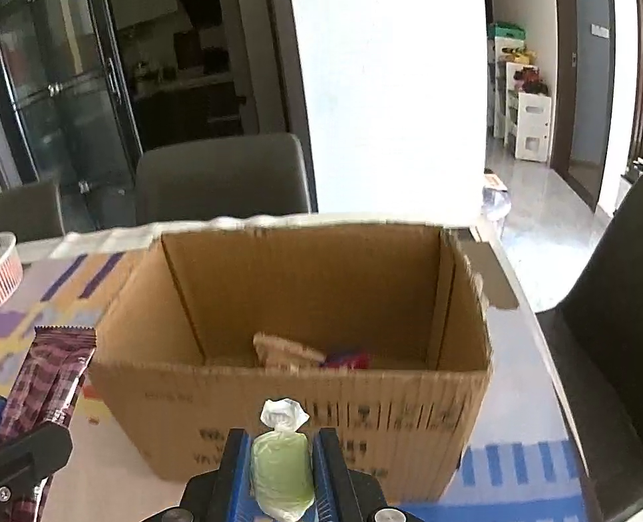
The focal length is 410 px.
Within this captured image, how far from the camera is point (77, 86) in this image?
144.7 cm

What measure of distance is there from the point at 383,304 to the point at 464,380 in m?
0.165

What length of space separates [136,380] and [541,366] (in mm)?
369

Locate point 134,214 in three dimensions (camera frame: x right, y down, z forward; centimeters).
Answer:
(-87.1, -24.4, 178.9)

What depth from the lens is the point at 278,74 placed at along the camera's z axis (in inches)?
54.91

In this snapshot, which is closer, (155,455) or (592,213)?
(155,455)

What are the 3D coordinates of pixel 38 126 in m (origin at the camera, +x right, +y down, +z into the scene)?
(-1.316, -0.719, 1.558)

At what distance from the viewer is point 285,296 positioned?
13.69 inches

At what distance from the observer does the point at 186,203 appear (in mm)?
809

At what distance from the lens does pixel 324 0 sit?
3.668 ft

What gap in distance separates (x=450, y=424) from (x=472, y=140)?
4.328 ft

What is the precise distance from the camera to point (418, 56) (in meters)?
1.190

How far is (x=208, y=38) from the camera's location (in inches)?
125.07

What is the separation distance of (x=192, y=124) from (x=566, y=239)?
3.007 metres

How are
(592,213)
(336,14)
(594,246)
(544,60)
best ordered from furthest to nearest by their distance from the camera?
(544,60) → (592,213) → (594,246) → (336,14)

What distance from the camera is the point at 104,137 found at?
5.197ft

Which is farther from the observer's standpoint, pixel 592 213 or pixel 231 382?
pixel 592 213

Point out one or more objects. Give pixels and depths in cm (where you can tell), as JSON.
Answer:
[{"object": "box", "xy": [315, 409]}, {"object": "clear twisted wrapper", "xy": [281, 472]}, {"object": "bar", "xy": [46, 399], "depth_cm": 12.4}]
